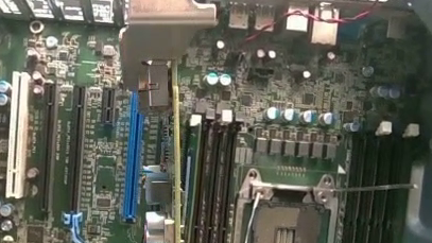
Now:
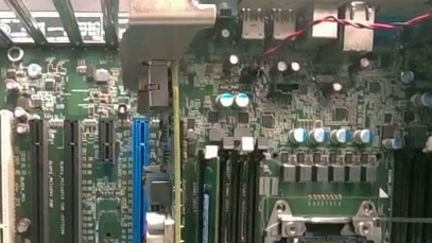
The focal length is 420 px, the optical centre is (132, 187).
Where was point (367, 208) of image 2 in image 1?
[327, 181]
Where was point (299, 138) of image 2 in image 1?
[272, 116]
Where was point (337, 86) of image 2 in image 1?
[306, 74]
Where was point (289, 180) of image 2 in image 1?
[261, 152]
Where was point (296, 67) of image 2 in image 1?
[273, 55]
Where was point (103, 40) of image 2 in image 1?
[111, 21]
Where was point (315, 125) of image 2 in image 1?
[287, 107]
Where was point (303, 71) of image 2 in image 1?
[279, 59]
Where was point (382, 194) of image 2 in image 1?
[340, 170]
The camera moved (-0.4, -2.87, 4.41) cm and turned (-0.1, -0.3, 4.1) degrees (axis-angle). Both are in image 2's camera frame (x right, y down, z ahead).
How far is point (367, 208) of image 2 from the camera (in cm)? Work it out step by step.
Same point in image 1: (327, 181)
Lens distortion: small
Corrected for the turn = (327, 181) rotated by (0.1, 0.3, -4.1) degrees = (329, 166)
Shift in y = 166 - 208 = -42 px
Pixels from centre = 166 - 187 = -21 px
Depth = (focal length × move down - pixels from centre × move ahead) / shift = (420 × (-2.87) - (-21) × 4.41) / (-42) = (-1205.4 - (-92.61)) / (-42) = -1112.79 / (-42) = 26.5 cm
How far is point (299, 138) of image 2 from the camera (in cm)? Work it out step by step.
Same point in image 1: (272, 116)
Lens distortion: small
Corrected for the turn = (272, 116) rotated by (0.1, 0.3, -4.1) degrees = (269, 105)
Shift in y = 105 - 138 = -33 px
Pixels from centre = 105 - 187 = -82 px
Depth = (focal length × move down - pixels from centre × move ahead) / shift = (420 × (-2.87) - (-82) × 4.41) / (-33) = (-1205.4 - (-361.62)) / (-33) = -843.78 / (-33) = 25.6 cm
